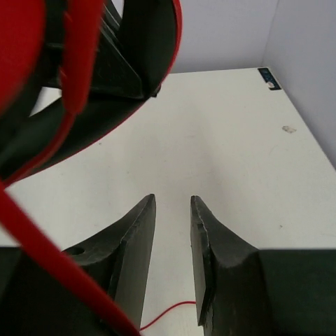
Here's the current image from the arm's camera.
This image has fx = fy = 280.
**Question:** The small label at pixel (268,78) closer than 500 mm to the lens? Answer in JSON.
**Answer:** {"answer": false}

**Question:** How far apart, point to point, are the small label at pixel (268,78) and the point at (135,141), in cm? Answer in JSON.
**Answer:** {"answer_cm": 43}

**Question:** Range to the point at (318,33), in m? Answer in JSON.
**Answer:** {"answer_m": 0.58}

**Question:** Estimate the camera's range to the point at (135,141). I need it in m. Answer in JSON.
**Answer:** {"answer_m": 0.62}

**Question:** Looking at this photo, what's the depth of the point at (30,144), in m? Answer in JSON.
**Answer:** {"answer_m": 0.18}

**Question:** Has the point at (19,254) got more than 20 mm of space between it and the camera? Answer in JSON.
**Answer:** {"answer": true}

